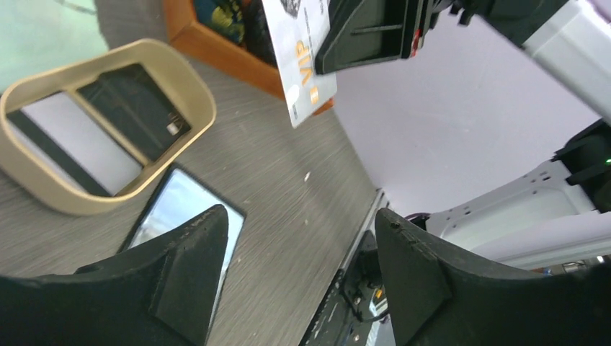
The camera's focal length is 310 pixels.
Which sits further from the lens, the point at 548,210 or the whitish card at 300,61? point at 548,210
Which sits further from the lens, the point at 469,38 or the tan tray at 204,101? point at 469,38
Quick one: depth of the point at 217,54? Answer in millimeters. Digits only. 418
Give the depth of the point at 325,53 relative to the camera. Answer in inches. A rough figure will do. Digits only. 8
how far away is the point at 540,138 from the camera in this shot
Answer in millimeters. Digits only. 644
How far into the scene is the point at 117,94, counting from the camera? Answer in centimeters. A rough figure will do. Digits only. 29
